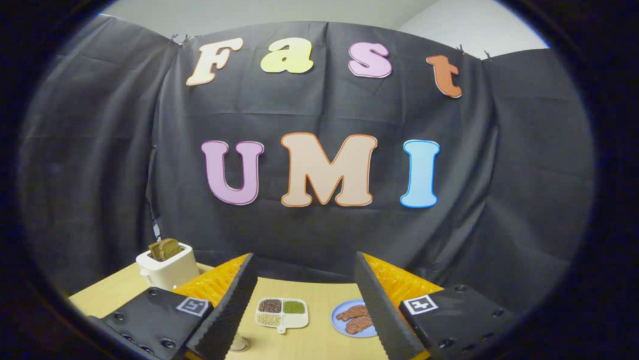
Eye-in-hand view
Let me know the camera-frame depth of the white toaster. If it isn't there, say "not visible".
0.402 m
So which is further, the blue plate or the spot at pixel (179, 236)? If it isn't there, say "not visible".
The spot at pixel (179, 236)
